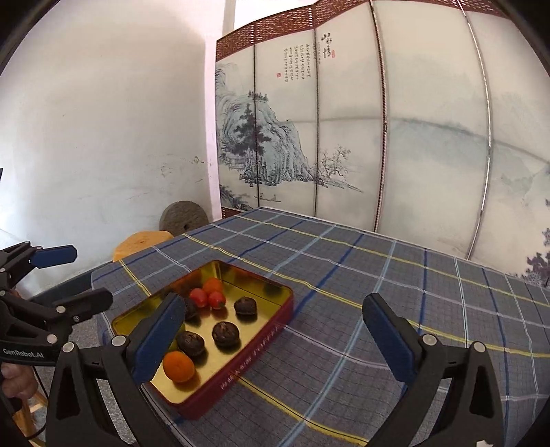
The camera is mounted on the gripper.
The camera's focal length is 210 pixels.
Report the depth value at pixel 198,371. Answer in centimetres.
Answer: 21.9 cm
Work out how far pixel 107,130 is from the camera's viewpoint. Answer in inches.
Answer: 41.8 in
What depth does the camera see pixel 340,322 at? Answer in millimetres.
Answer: 302 mm
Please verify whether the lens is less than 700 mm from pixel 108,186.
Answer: no
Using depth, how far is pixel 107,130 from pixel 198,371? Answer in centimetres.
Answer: 169.1 cm
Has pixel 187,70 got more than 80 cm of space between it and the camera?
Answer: yes
